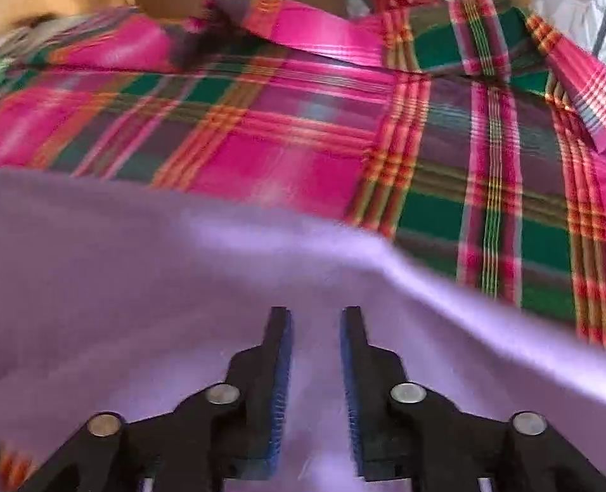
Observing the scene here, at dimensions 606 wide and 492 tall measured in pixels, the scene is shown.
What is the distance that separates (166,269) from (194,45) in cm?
22.4

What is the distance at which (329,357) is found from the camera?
17.0 cm

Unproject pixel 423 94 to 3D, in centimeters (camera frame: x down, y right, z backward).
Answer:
(-12.3, 9.8, -29.1)

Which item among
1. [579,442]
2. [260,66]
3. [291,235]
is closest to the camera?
[579,442]

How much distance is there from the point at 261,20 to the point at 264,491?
337mm

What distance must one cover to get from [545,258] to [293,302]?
0.494ft

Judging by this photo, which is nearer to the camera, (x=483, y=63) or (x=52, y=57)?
(x=483, y=63)

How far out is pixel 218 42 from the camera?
326 mm

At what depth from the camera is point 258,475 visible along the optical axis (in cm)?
6.9

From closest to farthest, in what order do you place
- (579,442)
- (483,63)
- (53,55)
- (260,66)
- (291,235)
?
(579,442) → (291,235) → (483,63) → (260,66) → (53,55)

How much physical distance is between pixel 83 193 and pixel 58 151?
0.276 feet

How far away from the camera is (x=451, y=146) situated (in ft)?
0.840

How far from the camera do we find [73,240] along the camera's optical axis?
21.4cm

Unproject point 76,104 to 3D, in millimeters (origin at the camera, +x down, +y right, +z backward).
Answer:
(-131, -221, -314)

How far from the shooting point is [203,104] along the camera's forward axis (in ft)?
0.964

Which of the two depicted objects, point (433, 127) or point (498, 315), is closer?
point (498, 315)

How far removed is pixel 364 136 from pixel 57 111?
0.293 metres

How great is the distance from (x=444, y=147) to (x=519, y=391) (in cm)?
17.2

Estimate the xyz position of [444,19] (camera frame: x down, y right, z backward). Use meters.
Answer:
(-0.181, 0.113, -0.263)

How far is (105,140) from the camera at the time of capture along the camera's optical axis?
0.277 metres

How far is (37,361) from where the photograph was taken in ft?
0.534

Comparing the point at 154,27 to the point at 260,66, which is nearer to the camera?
the point at 260,66

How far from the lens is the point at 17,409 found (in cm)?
14.3
